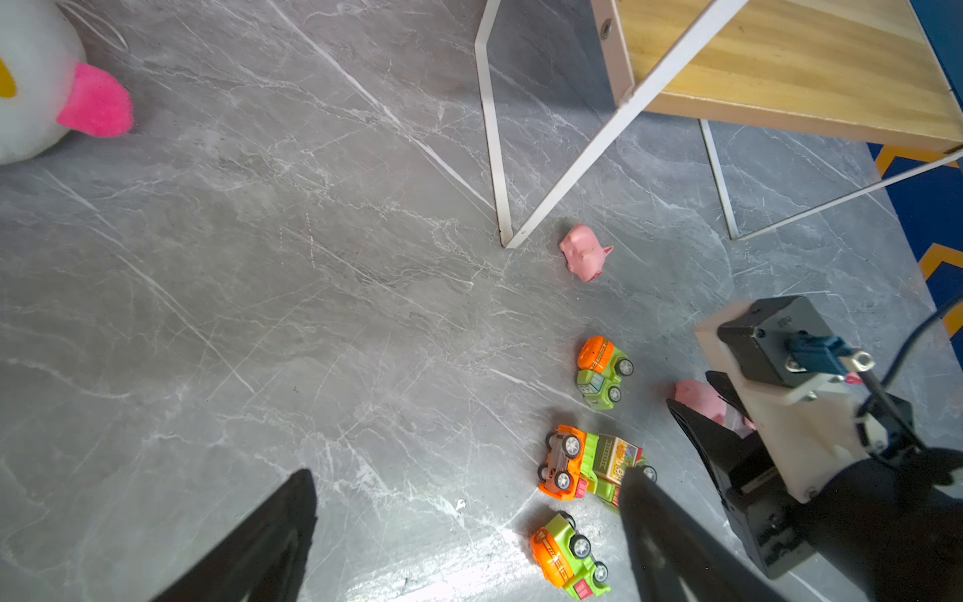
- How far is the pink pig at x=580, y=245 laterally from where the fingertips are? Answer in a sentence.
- To be in line with the pink pig at x=580, y=245, the fingertips should slide 0.093m to the right.
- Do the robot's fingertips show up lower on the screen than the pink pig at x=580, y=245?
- Yes.
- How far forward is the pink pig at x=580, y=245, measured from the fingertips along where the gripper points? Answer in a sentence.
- Along the gripper's pointing direction, the pink pig at x=580, y=245 lies ahead of the fingertips by 0.214m.
